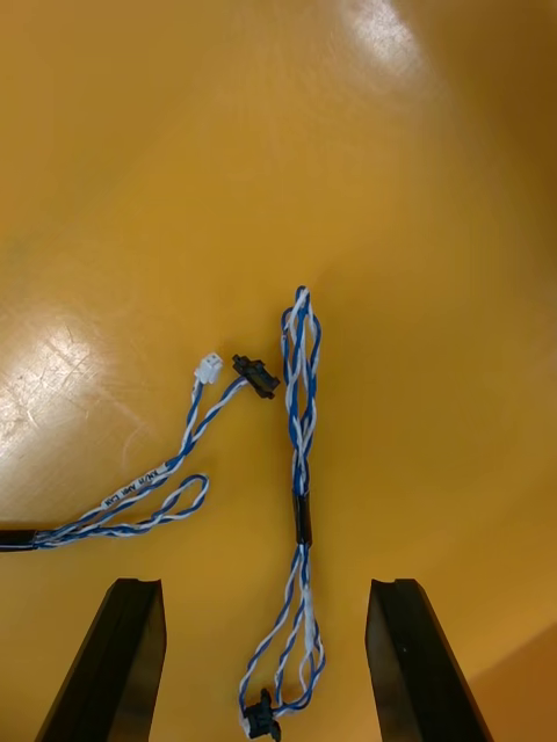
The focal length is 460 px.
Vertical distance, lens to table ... 13 centimeters
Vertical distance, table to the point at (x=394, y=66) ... 0 centimeters
